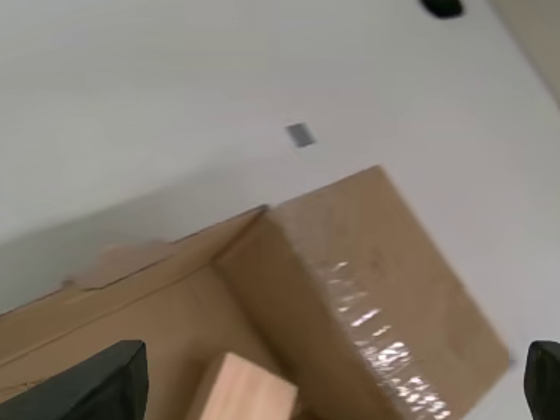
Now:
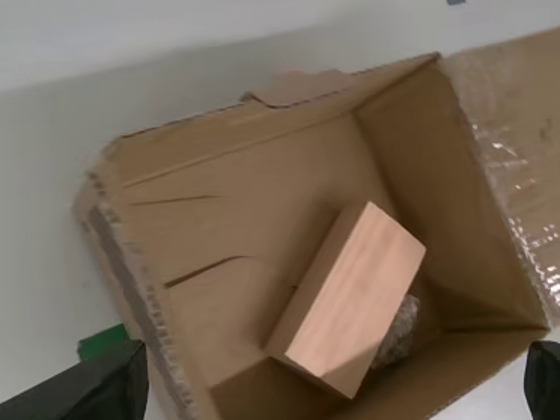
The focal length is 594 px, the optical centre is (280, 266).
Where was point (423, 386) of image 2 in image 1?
out of view
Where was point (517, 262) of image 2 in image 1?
[379, 391]
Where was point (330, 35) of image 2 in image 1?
[181, 195]
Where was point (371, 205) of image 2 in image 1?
[230, 356]
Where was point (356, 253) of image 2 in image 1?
[221, 408]
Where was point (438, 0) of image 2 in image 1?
[286, 145]
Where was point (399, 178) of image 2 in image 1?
[264, 320]
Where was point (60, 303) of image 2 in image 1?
out of view
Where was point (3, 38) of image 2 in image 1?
out of view
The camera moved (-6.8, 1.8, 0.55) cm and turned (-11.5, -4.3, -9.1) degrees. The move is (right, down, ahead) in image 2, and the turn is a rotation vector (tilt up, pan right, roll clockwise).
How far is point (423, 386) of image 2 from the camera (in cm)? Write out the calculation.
Match in image 1: out of view, so can't triangulate
Depth ≈ 38.6 cm
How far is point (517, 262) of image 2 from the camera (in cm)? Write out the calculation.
Match in image 1: (379, 391)
Lens distortion: small
Corrected for the turn = (379, 391) rotated by (11.5, 4.3, 9.1) degrees = (411, 289)
Parallax in x = 411 − 517 = -106 px
Pixels from centre = 411 − 280 = 131 px
Depth = (focal length × move right − pixels from centre × move ahead) / parallax = (594 × (-6.8) − 131 × 0.55) / (-106) = (-4039.2 − 72.05) / (-106) = -4111.25 / (-106) = 38.8 cm
